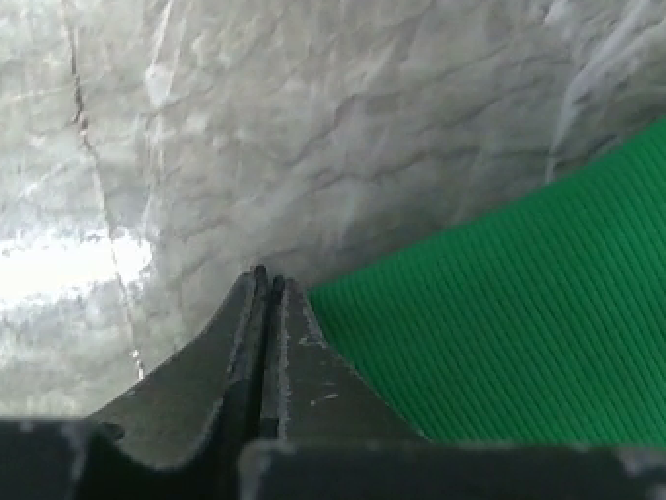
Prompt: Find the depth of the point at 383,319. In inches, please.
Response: ~5.7 in

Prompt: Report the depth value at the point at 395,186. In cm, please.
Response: ~14.8 cm

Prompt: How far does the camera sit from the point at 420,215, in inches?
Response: ~5.9 in

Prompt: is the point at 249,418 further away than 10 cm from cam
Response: nope

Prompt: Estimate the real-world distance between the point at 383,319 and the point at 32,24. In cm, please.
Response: ~8.3 cm

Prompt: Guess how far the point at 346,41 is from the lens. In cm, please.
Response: ~13.7 cm

